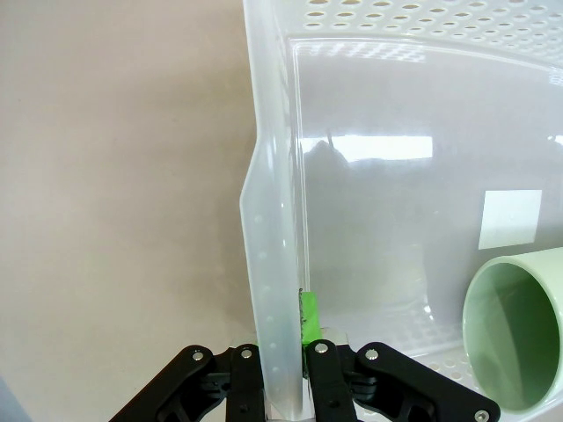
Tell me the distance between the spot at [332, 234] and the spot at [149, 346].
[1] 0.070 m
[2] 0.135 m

2

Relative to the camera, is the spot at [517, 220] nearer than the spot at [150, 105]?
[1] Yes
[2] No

2

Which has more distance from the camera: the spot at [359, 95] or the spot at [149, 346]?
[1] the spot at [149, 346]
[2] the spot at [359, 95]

1

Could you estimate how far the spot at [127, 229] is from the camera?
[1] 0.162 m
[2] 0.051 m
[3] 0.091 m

1

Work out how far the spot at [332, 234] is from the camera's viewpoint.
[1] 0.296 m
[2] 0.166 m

2

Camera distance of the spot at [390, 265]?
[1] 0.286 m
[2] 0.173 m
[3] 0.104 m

2

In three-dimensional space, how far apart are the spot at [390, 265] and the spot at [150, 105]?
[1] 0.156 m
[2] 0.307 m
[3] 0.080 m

1

